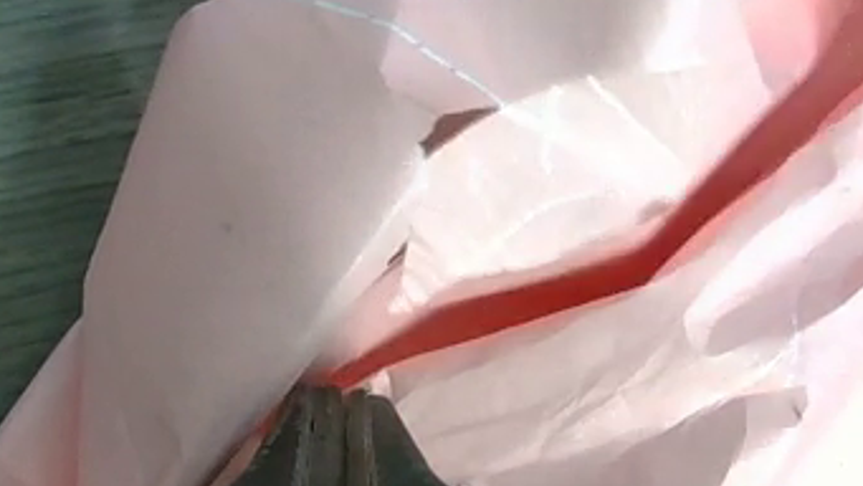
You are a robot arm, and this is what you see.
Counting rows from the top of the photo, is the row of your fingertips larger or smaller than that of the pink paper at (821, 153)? larger
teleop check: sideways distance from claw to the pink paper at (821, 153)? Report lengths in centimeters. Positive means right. 6.8
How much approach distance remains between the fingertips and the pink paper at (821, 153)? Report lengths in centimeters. 2.2
